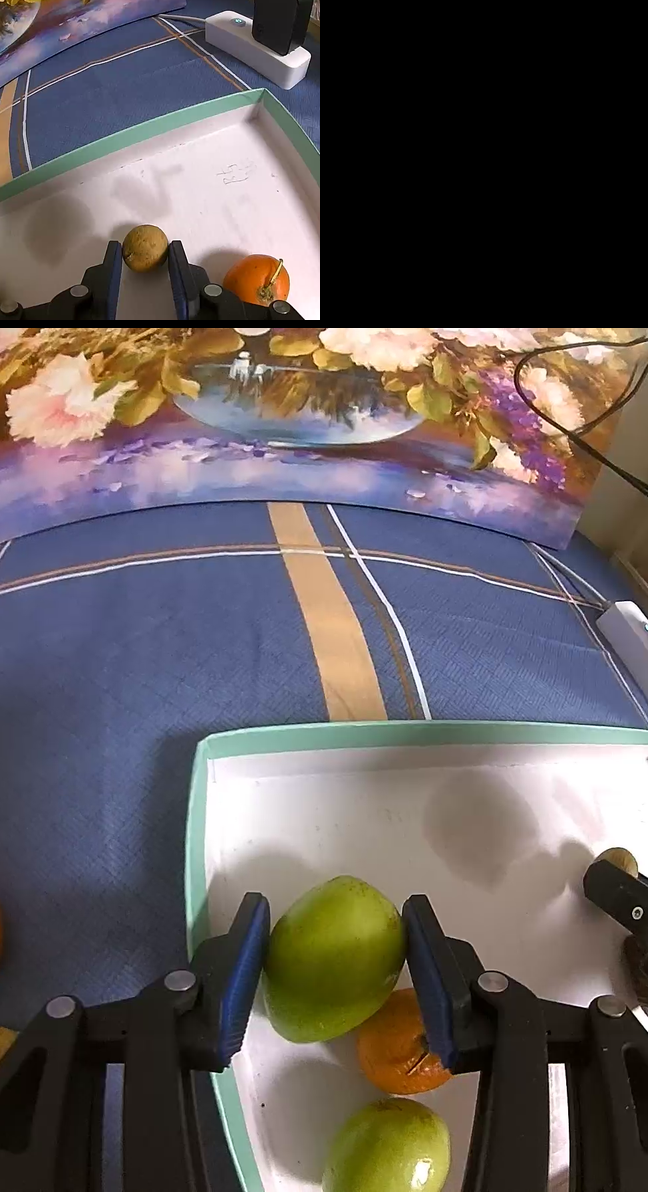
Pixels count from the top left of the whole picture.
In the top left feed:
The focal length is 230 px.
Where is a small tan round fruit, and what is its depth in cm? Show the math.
Pixel: (145, 247)
Edge pixels: (144, 224), (146, 272)
Apparent span = sqrt((146 - 144)^2 + (272 - 224)^2) = 48 px
Actual span: about 2.5 cm
Depth = focal length * actual span / apparent span = 230 * 2.5 / 48 = 12.0 cm
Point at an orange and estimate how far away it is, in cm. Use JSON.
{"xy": [258, 280], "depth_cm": 9.0}
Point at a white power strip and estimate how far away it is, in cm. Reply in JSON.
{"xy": [256, 44], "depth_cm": 16.5}
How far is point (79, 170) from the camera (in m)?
0.16
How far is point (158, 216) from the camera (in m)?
0.14
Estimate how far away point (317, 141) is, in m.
0.14
